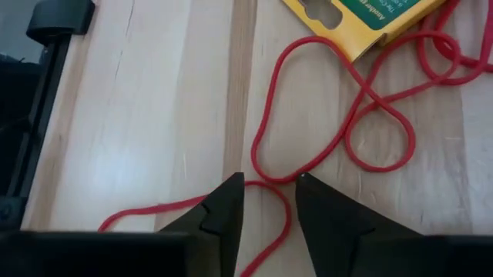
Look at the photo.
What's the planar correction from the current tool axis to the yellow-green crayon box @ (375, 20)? Move the gripper 4.3 centimeters right and 6.6 centimeters up.
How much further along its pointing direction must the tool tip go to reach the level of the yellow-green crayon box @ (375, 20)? 1.9 centimeters ahead.
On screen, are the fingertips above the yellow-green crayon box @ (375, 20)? No.
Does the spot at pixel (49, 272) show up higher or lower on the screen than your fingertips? In the frame, the spot at pixel (49, 272) appears lower than the fingertips.
